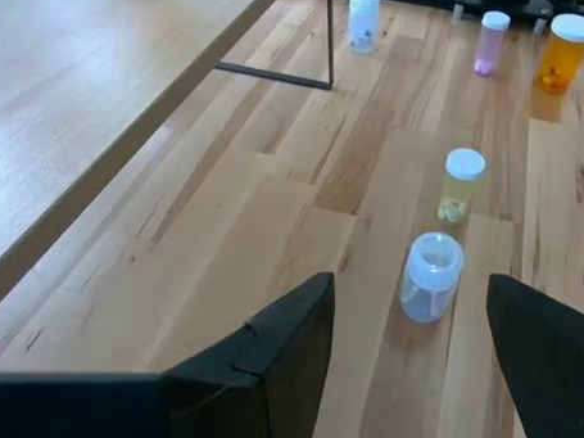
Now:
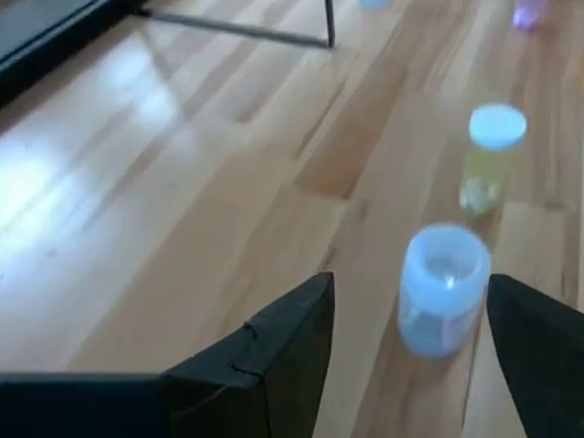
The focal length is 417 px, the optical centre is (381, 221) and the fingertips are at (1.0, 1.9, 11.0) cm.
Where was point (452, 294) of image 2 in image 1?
[438, 278]
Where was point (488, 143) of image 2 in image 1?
[459, 174]
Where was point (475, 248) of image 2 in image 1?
[454, 247]
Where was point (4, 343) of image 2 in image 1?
[110, 329]
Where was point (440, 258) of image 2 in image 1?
[430, 253]
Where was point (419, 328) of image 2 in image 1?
[415, 301]
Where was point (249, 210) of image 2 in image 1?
[282, 224]
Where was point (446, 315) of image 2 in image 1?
[433, 292]
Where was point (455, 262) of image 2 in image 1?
[440, 256]
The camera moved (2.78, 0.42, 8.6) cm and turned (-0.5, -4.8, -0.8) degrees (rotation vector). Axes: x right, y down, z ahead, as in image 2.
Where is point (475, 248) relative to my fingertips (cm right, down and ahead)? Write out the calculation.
Same point in image 1: (454, 247)
Lens distortion: small
Corrected for the turn = (454, 247) rotated by (0.5, 4.8, 0.8) degrees = (490, 245)
Disparity in x = 490 - 475 = 15 px
Pixels from centre = 490 - 381 = 109 px
Depth = (focal length · move right - pixels from centre · move ahead) / disparity = (417 · 2.78 - 109 · 8.6) / 15 = (1159.26 - 937.4) / 15 = 221.86 / 15 = 14.8 cm
Right of the camera = (x - centre x) · depth / focal length = (475 - 381) · 14.8 / 417 = 3.3 cm
Down from the camera = (y - centre y) · depth / focal length = (248 - 221) · 14.8 / 417 = 1.0 cm
Offset = (right, down, depth) - fingertips = (3.3, 1.0, 14.8) - (1.0, 1.9, 11.0) = (2.3, -0.9, 3.8) cm
Between the fingers? no
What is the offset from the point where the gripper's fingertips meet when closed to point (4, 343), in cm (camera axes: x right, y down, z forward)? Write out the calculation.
Same point in image 1: (110, 329)
Lens distortion: small
Corrected for the turn = (110, 329) rotated by (0.5, 4.8, 0.8) degrees = (156, 317)
Disparity in x = 156 - 4 = 152 px
Pixels from centre = 156 - 381 = -225 px
Depth = (focal length · move right - pixels from centre · move ahead) / disparity = (417 · 2.78 - (-225) · 8.6) / 152 = (1159.26 - (-1935)) / 152 = 3094.26 / 152 = 20.4 cm
Right of the camera ≈ -18.7 cm
Down from the camera ≈ 6.0 cm
Offset = (right, down, depth) - fingertips = (-18.7, 6.0, 20.4) - (1.0, 1.9, 11.0) = (-19.7, 4.1, 9.4) cm
Between the fingers? no
